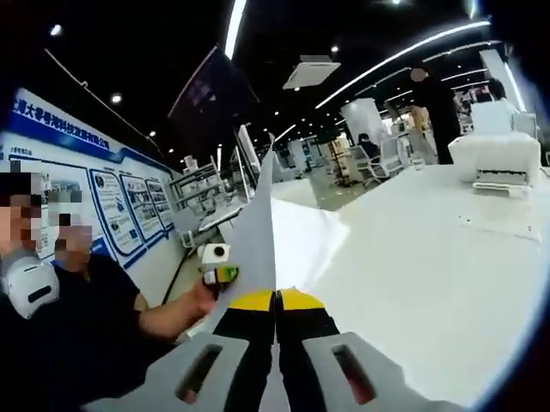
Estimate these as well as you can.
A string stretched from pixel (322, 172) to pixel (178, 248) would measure 4.2 m.
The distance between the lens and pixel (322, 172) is 5.0 m.
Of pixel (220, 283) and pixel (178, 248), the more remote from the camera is pixel (178, 248).
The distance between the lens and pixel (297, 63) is 2.3 m.
